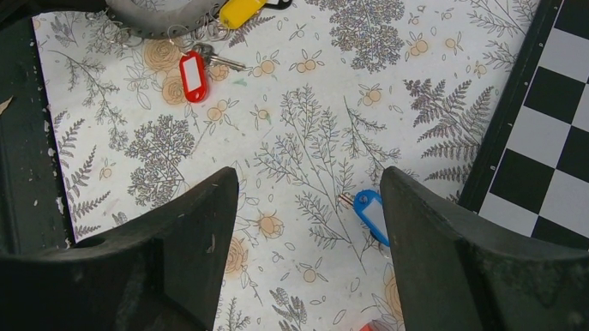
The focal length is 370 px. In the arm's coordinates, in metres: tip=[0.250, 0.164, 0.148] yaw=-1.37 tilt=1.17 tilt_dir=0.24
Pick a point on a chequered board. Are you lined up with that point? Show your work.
Chequered board: at (578, 187)
Where the gripper would land if lowered straight down: (326, 206)
Gap right in the picture ≈ 0.176 m
Gap up in the picture ≈ 0.010 m
Picture right, in the arm's axes = (cos(yaw), sin(yaw)) = (cos(-1.37), sin(-1.37)) = (0.199, -0.980)
Picture up, in the arm's axes = (-sin(yaw), cos(yaw)) = (0.980, 0.199)
Move = gap right * picture right + gap up * picture up = 0.176 * (0.199, -0.980) + 0.010 * (0.980, 0.199) = (0.045, -0.170) m
Goal = tip + move = (0.250, 0.164) + (0.045, -0.170) = (0.295, -0.006) m
Length of the move = sqrt(0.045^2 + (-0.170)^2) = 0.176 m
Lined up (within 0.02 m)? 0.176 >= 0.02, so no
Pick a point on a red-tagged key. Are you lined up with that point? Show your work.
Red-tagged key: at (192, 61)
Where the gripper would land if lowered straight down: (326, 206)
Gap right in the picture ≈ -0.115 m
Gap up in the picture ≈ 0.126 m
Picture right, in the arm's axes = (cos(yaw), sin(yaw)) = (cos(-1.37), sin(-1.37)) = (0.199, -0.980)
Picture up, in the arm's axes = (-sin(yaw), cos(yaw)) = (0.980, 0.199)
Move = gap right * picture right + gap up * picture up = -0.115 * (0.199, -0.980) + 0.126 * (0.980, 0.199) = (0.101, 0.138) m
Goal = tip + move = (0.250, 0.164) + (0.101, 0.138) = (0.351, 0.302) m
Length of the move = sqrt(0.101^2 + 0.138^2) = 0.171 m
Lined up (within 0.02 m)? 0.171 >= 0.02, so no
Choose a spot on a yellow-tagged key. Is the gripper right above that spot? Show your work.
Yellow-tagged key: at (247, 1)
Where the gripper would land if lowered straight down: (326, 206)
Gap right in the picture ≈ -0.067 m
Gap up in the picture ≈ 0.177 m
Picture right, in the arm's axes = (cos(yaw), sin(yaw)) = (cos(-1.37), sin(-1.37)) = (0.199, -0.980)
Picture up, in the arm's axes = (-sin(yaw), cos(yaw)) = (0.980, 0.199)
Move = gap right * picture right + gap up * picture up = -0.067 * (0.199, -0.980) + 0.177 * (0.980, 0.199) = (0.160, 0.101) m
Goal = tip + move = (0.250, 0.164) + (0.160, 0.101) = (0.410, 0.265) m
Length of the move = sqrt(0.160^2 + 0.101^2) = 0.189 m
Lined up (within 0.02 m)? 0.189 >= 0.02, so no
